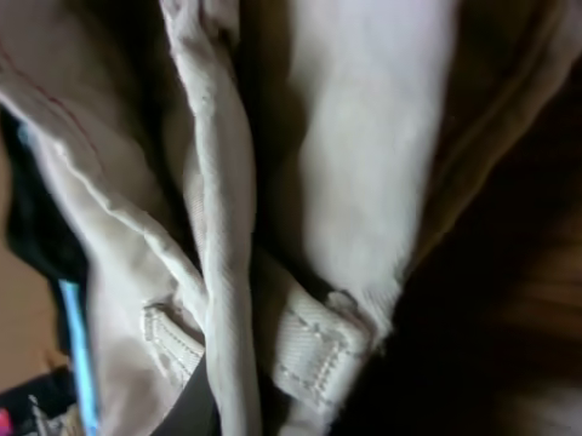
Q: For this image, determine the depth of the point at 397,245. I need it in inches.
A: 3.2 inches or so.
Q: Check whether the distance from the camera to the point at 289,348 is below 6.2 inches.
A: yes
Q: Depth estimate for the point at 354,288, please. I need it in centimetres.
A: Around 8.5 centimetres.
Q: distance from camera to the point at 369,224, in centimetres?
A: 8.3 centimetres.
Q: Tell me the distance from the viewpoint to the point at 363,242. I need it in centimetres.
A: Roughly 8.4 centimetres.
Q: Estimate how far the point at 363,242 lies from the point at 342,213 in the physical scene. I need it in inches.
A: 0.3 inches or so.
